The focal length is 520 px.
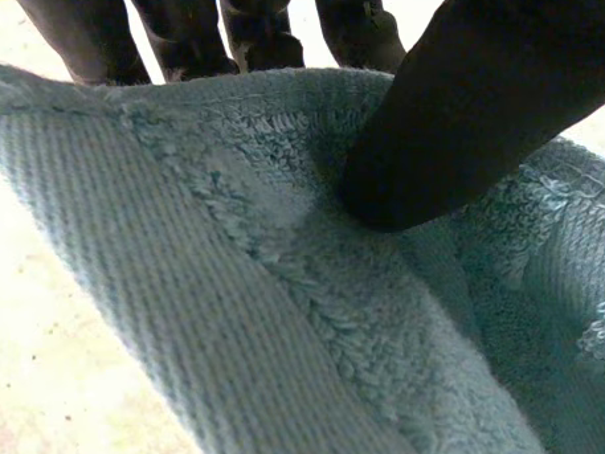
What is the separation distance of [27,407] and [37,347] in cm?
7.6

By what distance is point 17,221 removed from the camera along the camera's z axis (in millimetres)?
757

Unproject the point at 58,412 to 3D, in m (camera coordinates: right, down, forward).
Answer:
(-0.316, 0.242, 0.683)

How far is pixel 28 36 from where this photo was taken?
84.4 cm

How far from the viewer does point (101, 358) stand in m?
0.705

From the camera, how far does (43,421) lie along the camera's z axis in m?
0.679

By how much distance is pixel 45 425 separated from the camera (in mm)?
678

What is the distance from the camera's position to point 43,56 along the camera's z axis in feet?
2.732

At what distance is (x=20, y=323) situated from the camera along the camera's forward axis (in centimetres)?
71.5

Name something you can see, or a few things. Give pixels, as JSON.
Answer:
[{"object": "towel", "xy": [303, 355]}]

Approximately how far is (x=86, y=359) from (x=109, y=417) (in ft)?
0.272

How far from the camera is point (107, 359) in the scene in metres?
0.704

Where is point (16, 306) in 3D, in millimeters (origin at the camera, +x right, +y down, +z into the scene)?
(-389, 109, 722)
